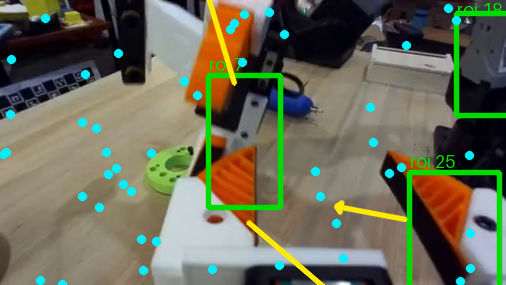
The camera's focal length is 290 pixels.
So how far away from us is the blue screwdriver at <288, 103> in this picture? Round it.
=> The depth is 54 cm.
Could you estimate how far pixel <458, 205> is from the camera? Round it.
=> That's 15 cm.
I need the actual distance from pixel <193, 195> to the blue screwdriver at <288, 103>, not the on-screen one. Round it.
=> Roughly 42 cm.
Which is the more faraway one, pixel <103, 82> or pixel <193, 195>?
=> Farther: pixel <103, 82>
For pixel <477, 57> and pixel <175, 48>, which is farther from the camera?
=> The farther one is pixel <477, 57>.
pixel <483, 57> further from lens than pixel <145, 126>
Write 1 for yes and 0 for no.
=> 0
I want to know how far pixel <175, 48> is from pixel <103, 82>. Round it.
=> Straight line: 46 cm.
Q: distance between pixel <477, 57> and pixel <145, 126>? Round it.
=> Close to 50 cm.
